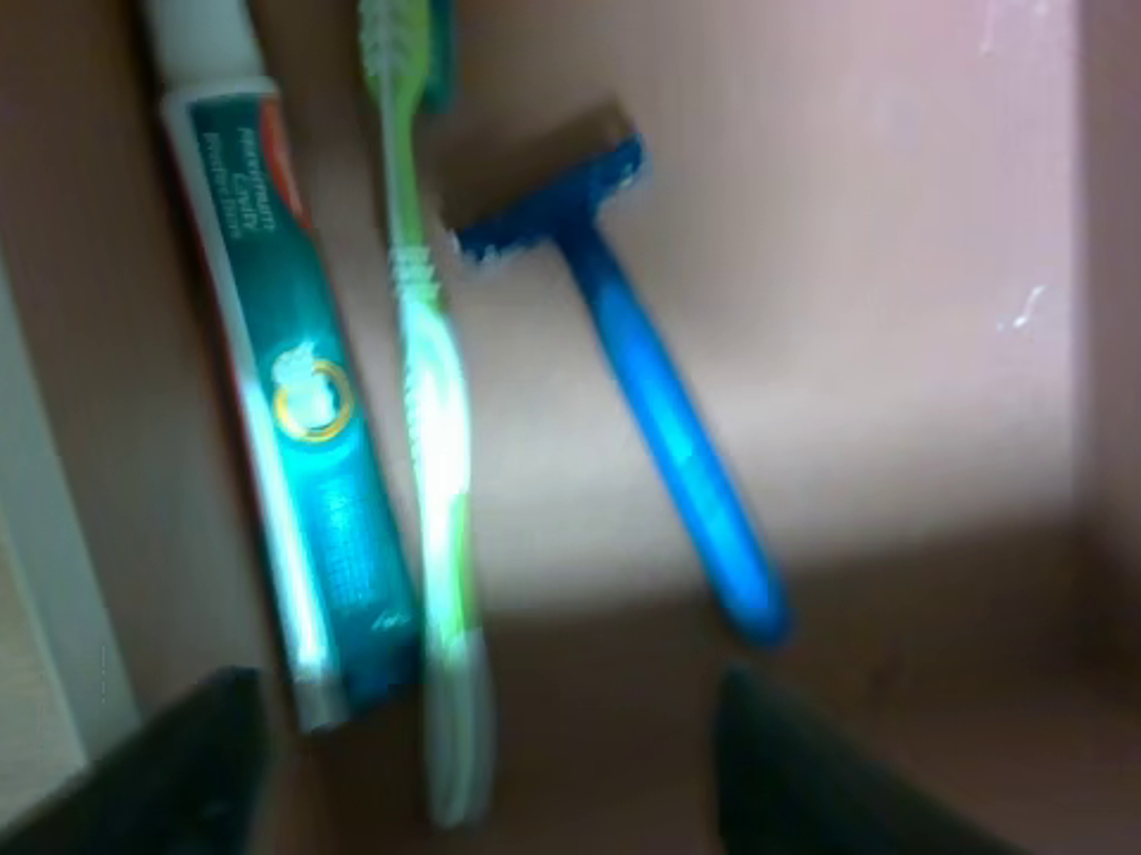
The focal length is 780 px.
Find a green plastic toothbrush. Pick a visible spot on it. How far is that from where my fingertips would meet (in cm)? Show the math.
Where the fingertips would meet: at (461, 702), depth ≈ 9.5 cm
Green plastic toothbrush: at (450, 559), depth ≈ 16.4 cm
Ahead = object depth - fingertip depth = 16.4 - 9.5 = 6.9 cm
Right of the fingertips ≈ -0.3 cm
Down from the fingertips ≈ -0.6 cm
Straight-line distance = sqrt(ahead^2 + right^2 + down^2) = sqrt(6.9^2 + (-0.3)^2 + (-0.6)^2) = 6.9 cm
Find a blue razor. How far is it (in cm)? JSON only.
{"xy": [550, 214], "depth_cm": 15.7}
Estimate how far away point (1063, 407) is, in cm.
17.7
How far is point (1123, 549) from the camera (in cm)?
17.7
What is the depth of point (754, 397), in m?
0.17
